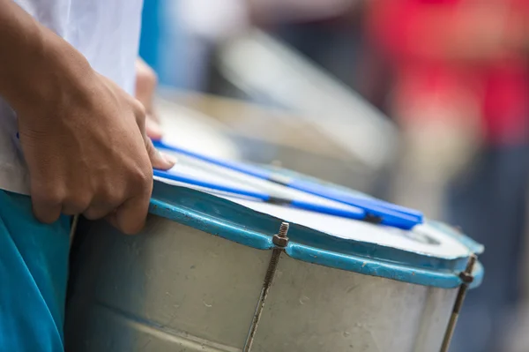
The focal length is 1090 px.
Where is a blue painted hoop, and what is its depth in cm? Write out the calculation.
Position in the image: (311, 239)
Edges: (152, 202), (480, 279)
Size in pixels = √((480 − 152)² + (279 − 202)²) = 337 px
Actual size ≈ 25.5 cm
Depth = focal length × actual size / size in pixels = 1090 × 25.5 / 337 = 82.5 cm
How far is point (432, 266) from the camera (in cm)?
86.2
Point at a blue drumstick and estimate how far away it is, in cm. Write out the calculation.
Position in the image: (307, 186)
Edges: (156, 144), (420, 218)
Size in pixels = √((420 − 156)² + (218 − 144)²) = 274 px
Actual size ≈ 24.1 cm
Depth = focal length × actual size / size in pixels = 1090 × 24.1 / 274 = 95.9 cm
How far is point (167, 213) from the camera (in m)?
0.823
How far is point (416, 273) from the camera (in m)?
0.844
